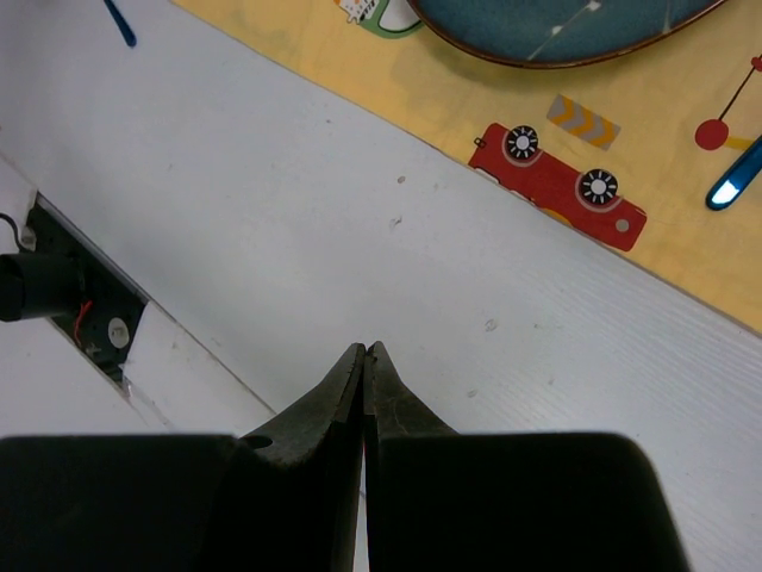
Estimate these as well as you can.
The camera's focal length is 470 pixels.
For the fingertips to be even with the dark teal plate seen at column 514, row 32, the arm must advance 17.8 cm.
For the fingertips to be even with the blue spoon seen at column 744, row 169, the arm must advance 10.2 cm.
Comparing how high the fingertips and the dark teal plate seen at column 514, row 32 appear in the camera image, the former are lower.
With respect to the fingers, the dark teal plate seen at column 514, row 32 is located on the right.
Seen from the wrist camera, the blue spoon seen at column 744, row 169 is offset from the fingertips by 17.6 cm to the right.
